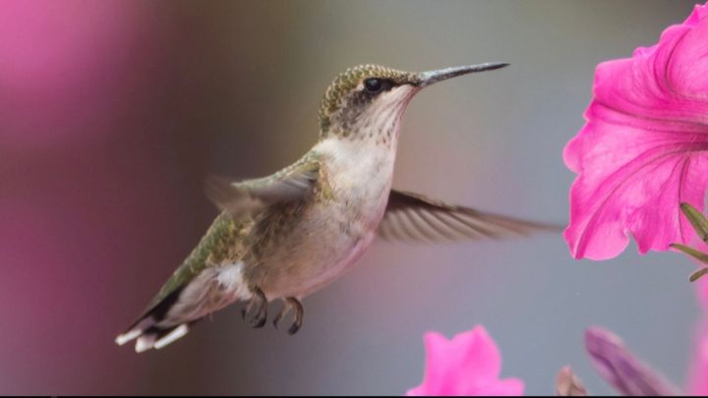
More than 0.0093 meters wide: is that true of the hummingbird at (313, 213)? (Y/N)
Y
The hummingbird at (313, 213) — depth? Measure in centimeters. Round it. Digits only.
25
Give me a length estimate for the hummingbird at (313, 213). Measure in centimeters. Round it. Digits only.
8
